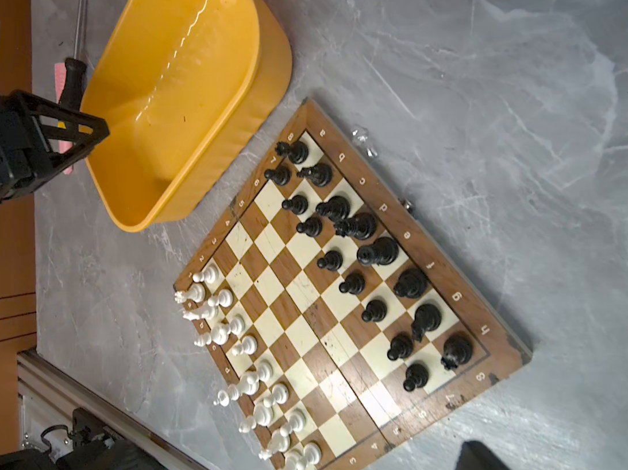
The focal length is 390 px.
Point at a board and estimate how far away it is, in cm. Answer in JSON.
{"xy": [326, 350], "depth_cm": 32.1}
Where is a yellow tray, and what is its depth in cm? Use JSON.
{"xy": [191, 73], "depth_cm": 40.5}
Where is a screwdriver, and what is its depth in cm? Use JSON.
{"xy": [76, 68], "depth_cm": 51.3}
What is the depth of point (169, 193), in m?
0.341
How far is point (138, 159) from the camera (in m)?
0.449
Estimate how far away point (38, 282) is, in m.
0.646
